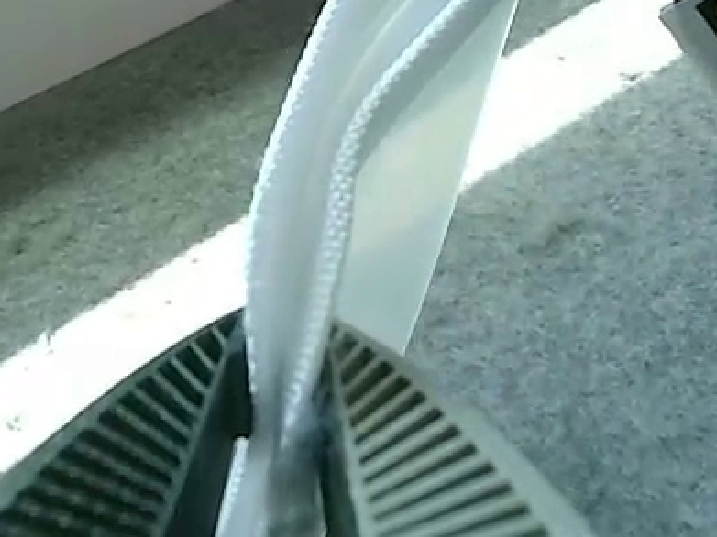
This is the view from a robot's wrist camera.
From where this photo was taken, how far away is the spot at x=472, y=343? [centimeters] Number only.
34.1
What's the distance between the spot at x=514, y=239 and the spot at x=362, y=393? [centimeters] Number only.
27.4
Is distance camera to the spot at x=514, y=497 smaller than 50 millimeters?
No.
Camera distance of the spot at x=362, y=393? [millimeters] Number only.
115
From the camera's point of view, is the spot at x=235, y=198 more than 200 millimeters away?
Yes.
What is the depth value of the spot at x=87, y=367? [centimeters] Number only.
34.8
